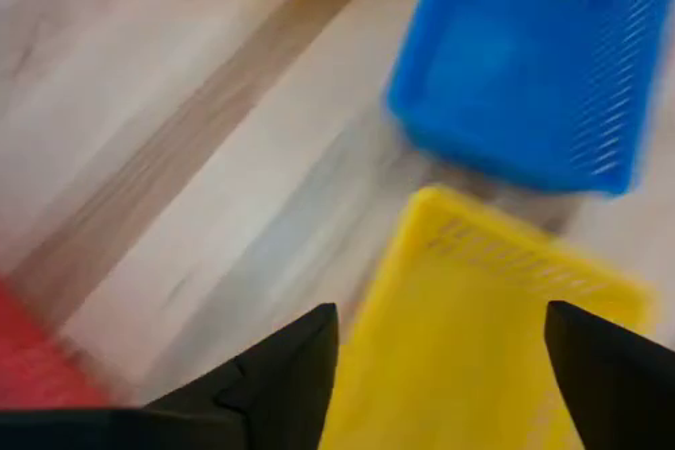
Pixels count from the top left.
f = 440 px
How far must the jaws travel forward to reach the level of the yellow basket seen at x=446, y=416, in m?
Answer: about 0.080 m
Along the approach direction, how far is the blue basket seen at x=522, y=89 past the fingertips, in m?
Answer: about 0.169 m
Left or right of the gripper: the blue basket seen at x=522, y=89?
Answer: right
Homework: given the wrist camera view, must the robot's hand move up or down to point directly at the yellow basket seen at x=446, y=416?
Answer: down
Is the yellow basket seen at x=446, y=416 left or right of the robot hand?
Answer: right
Relative to the claw's center line in the wrist camera, how far up or down is the blue basket seen at x=522, y=89, in m?
Answer: 0.055 m up
